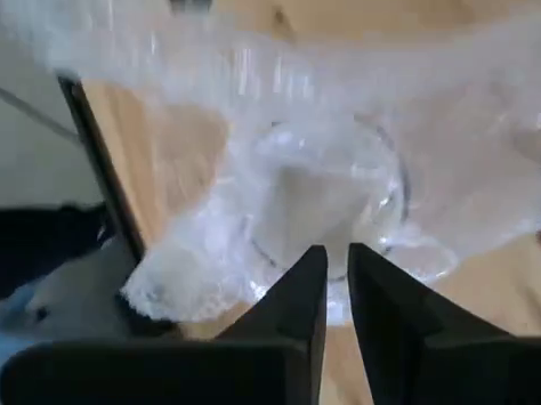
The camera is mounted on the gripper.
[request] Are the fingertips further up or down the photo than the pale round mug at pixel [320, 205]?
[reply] down
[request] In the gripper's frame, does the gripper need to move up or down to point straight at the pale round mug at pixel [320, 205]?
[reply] down
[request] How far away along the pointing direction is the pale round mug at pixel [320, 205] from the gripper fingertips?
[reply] 15.4 centimeters
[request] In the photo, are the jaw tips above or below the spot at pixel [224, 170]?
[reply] below
